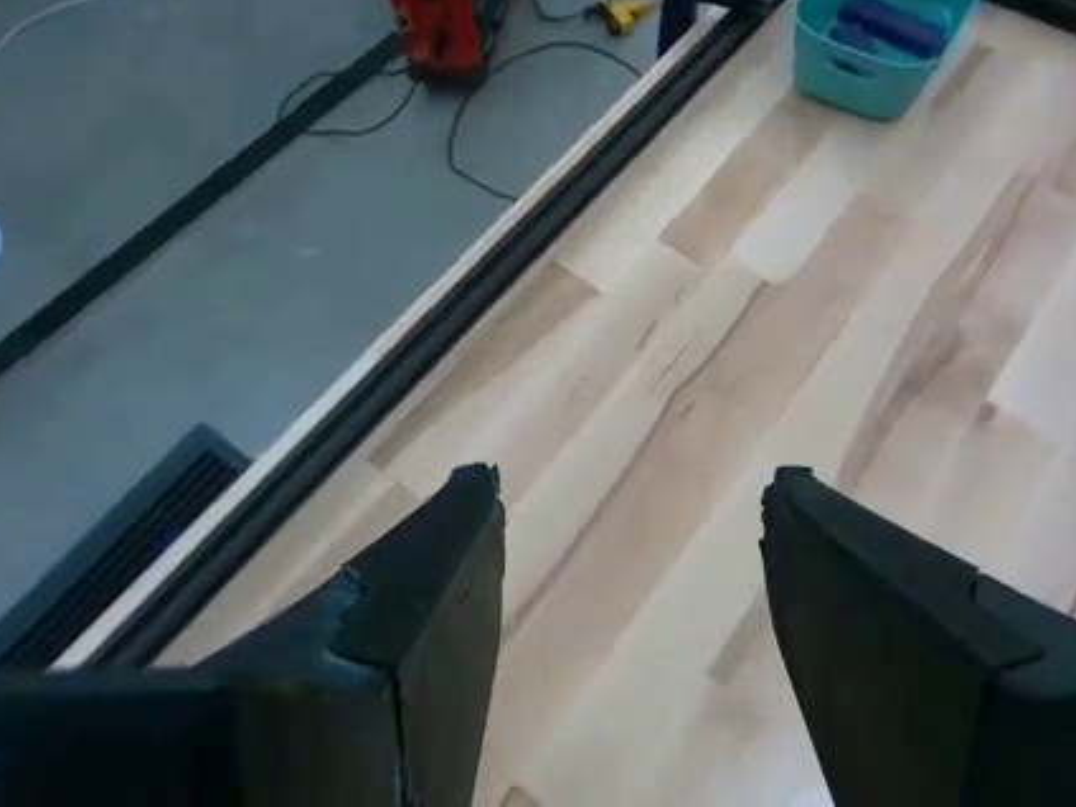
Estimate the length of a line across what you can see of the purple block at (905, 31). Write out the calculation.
Physical size ≈ 7.9 cm
Endpoints: (845, 3), (941, 48)
Size in pixels = √((941 − 845)² + (48 − 3)²) = 106 px
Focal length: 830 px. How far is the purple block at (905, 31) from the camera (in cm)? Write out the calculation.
Depth = focal length × physical size ÷ size in pixels = 830 × 7.9 ÷ 106 = 61.9 cm
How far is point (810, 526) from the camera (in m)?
0.088
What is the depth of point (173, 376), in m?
1.493
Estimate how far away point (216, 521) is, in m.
0.451
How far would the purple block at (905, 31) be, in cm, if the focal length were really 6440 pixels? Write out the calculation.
Depth = focal length × physical size ÷ size in pixels = 6440 × 7.9 ÷ 106 = 480.0 cm
